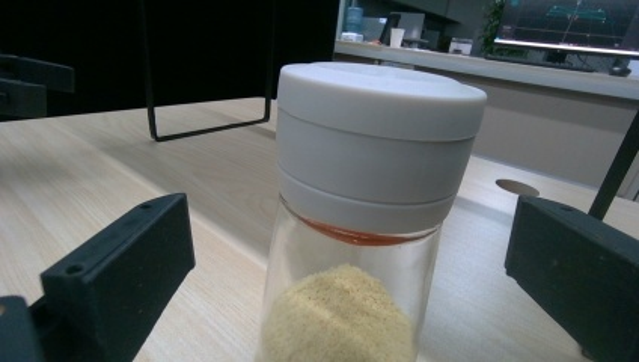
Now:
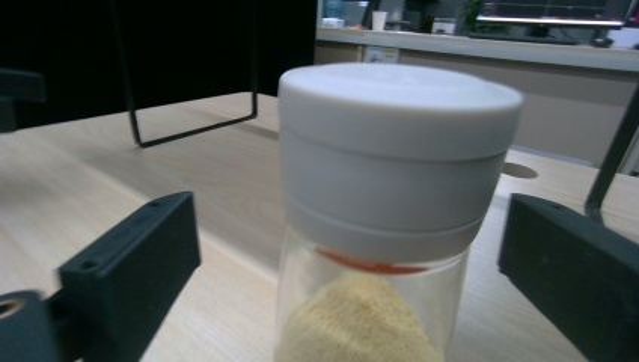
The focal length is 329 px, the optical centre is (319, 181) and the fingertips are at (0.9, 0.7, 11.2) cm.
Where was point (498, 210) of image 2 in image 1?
[498, 225]
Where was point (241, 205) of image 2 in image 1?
[246, 201]
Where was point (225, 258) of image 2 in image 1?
[226, 247]
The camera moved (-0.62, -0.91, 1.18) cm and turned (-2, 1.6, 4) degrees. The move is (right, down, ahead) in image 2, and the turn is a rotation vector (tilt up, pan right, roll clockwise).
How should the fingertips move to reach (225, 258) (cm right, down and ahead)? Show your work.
Same point in image 1: (226, 247)
Lens distortion: small
Without the rotation = (226, 247) rotated by (2, -1.6, -4) degrees = (221, 242)
Disparity in y = 242 − 258 = -16 px
Pixels from centre = 242 − 181 = 61 px
Depth = (focal length × move down − pixels from centre × move ahead) ÷ disparity = (329 × (-0.91) − 61 × 1.18) ÷ (-16) = (-299.39 − 71.98) ÷ (-16) = -371.37 ÷ (-16) = 23.2 cm
Right of the camera = (x − centre x) × depth ÷ focal length = (225 − 319) × 23.2 ÷ 329 = -6.6 cm
Down from the camera = (y − centre y) × depth ÷ focal length = (258 − 181) × 23.2 ÷ 329 = 5.4 cm
From the fingertips = (right, down, depth) − fingertips = (-6.6, 5.4, 23.2) − (0.9, 0.7, 11.2) = (-7.5, 4.7, 12.0) cm
Between the fingers? no
